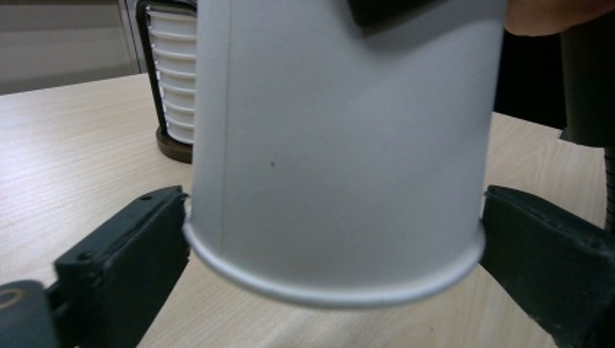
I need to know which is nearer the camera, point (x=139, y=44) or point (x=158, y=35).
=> point (x=158, y=35)
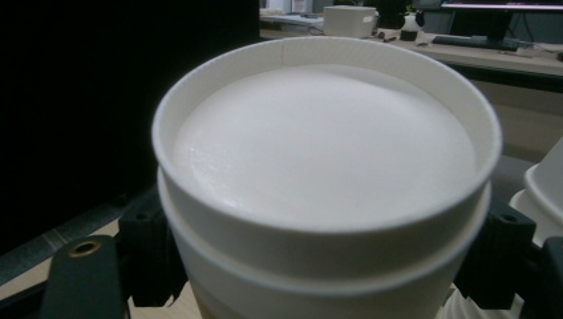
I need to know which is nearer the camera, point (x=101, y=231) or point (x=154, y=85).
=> point (x=101, y=231)
